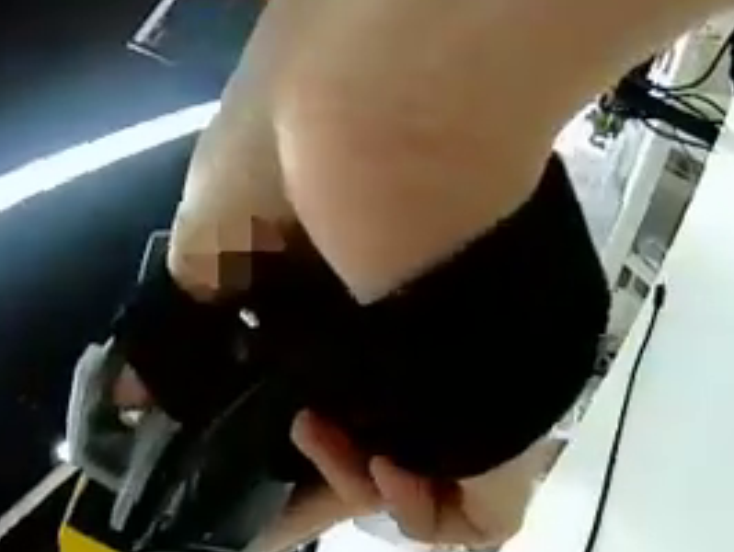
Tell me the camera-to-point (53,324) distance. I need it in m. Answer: 2.59 m.
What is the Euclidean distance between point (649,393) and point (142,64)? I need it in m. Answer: 2.73 m.
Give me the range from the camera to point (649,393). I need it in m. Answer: 0.52 m.
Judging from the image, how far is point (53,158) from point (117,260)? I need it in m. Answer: 1.15 m.
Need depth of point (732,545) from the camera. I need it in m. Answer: 0.21 m.
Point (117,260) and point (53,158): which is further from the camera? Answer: Point (117,260).
